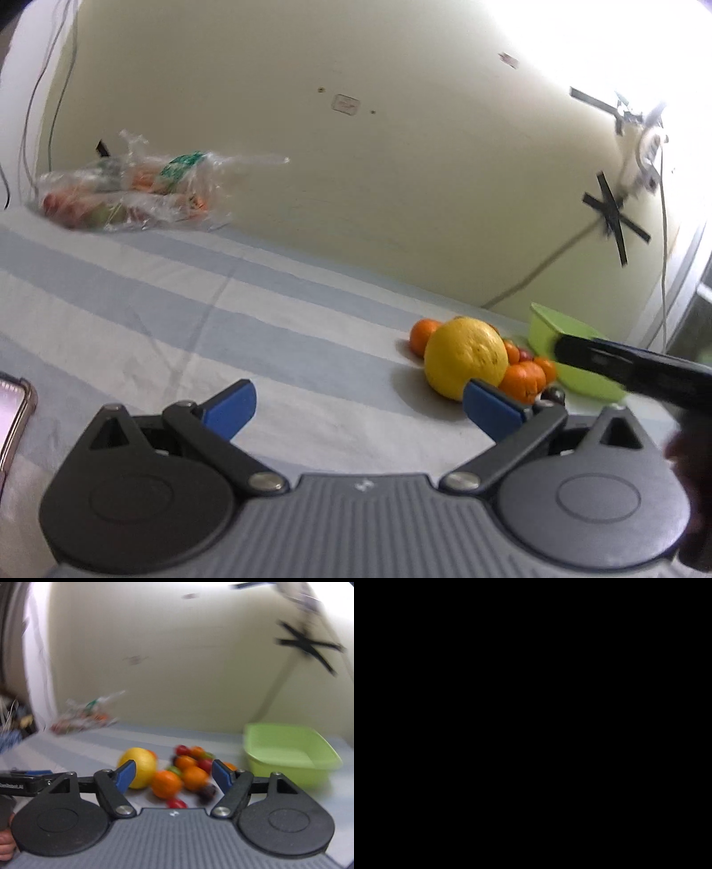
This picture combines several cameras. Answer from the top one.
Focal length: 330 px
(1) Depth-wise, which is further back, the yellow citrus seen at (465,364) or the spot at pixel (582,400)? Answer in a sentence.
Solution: Between the yellow citrus seen at (465,364) and the spot at pixel (582,400), the object deeper in the scene is the spot at pixel (582,400).
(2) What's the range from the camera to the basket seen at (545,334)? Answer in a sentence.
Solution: The z-distance from the camera to the basket seen at (545,334) is 39.9 centimeters.
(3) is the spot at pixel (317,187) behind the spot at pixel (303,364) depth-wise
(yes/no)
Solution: yes
